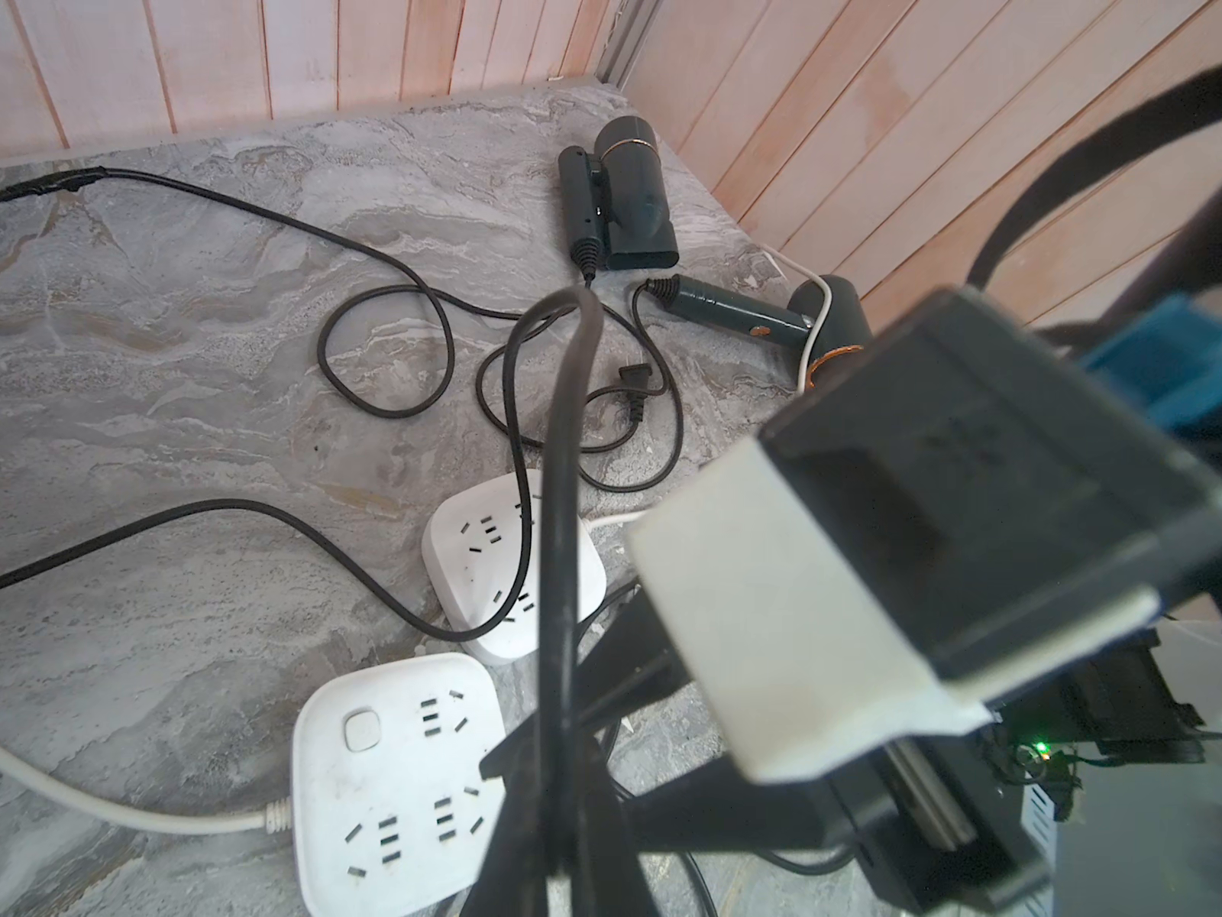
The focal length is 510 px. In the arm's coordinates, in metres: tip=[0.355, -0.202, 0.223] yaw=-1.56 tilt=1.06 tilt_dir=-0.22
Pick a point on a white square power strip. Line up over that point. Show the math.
White square power strip: pixel (397, 730)
Where the gripper would land: (560, 759)
Gap right in the image ≈ -0.010 m
Gap up in the image ≈ 0.020 m
Image right, in the arm's axes = (cos(yaw), sin(yaw)) = (cos(-1.56), sin(-1.56)) = (0.011, -1.000)
Image up, in the arm's axes = (-sin(yaw), cos(yaw)) = (1.000, 0.011)
Move = gap right × image right + gap up × image up = -0.010 × (0.011, -1.000) + 0.020 × (1.000, 0.011) = (0.020, 0.010) m
Target = tip + move = (0.355, -0.202) + (0.020, 0.010) = (0.375, -0.192) m
Distance to move = √(0.020² + 0.010²) = 0.022 m
Lined up already (within 0.02 m)? 0.022 ≥ 0.02, so no
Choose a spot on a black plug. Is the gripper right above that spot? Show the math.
Black plug: pixel (636, 374)
Where the gripper would land: (560, 759)
Gap right in the image ≈ 0.145 m
Gap up in the image ≈ 0.279 m
Image right, in the arm's axes = (cos(yaw), sin(yaw)) = (cos(-1.56), sin(-1.56)) = (0.011, -1.000)
Image up, in the arm's axes = (-sin(yaw), cos(yaw)) = (1.000, 0.011)
Move = gap right × image right + gap up × image up = 0.145 × (0.011, -1.000) + 0.279 × (1.000, 0.011) = (0.281, -0.142) m
Target = tip + move = (0.355, -0.202) + (0.281, -0.142) = (0.636, -0.344) m
Distance to move = √(0.281² + (-0.142)²) = 0.315 m
Lined up (within 0.02 m)? 0.315 ≥ 0.02, so no
